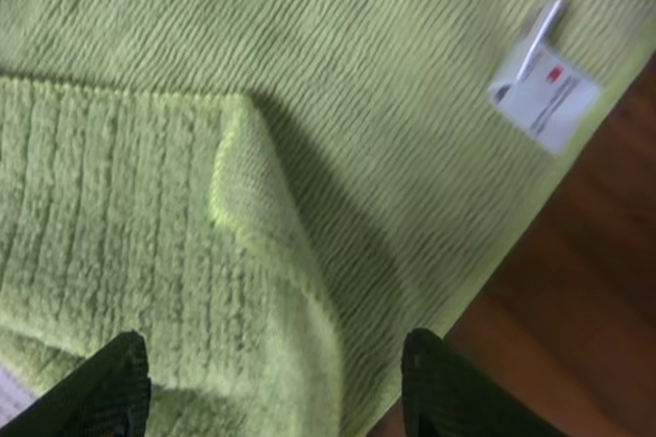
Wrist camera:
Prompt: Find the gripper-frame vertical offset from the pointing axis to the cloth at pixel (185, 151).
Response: Shift 2.1 cm up.

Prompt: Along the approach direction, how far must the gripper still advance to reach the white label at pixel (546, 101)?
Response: Close to 5.6 cm.

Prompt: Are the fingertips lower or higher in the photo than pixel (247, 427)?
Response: In the photo, the fingertips appear higher than pixel (247, 427).

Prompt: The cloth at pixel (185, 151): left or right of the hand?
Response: It's left for the cloth at pixel (185, 151).

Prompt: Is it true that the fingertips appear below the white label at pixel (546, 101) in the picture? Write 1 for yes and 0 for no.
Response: 1.

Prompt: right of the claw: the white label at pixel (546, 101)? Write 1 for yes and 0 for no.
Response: 1

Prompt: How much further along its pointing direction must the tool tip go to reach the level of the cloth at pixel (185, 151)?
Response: Roughly 6.0 cm.

